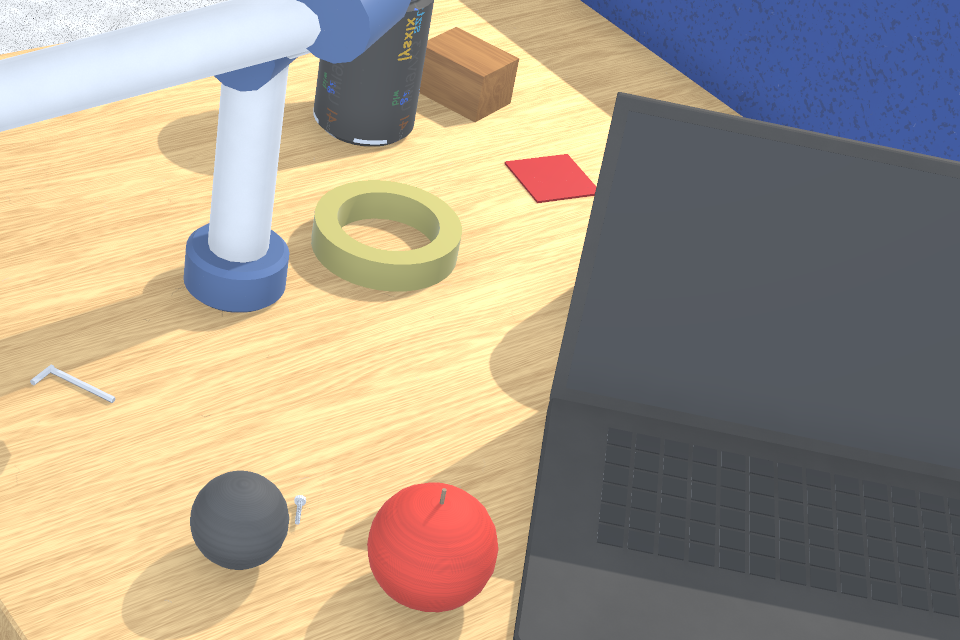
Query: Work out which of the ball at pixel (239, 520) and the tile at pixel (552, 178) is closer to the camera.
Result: ball
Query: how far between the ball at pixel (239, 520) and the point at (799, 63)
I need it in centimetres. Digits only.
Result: 72.5
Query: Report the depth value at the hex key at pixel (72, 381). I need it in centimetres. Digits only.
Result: 112.9
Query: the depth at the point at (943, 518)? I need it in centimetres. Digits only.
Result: 114.4
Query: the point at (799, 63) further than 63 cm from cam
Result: yes
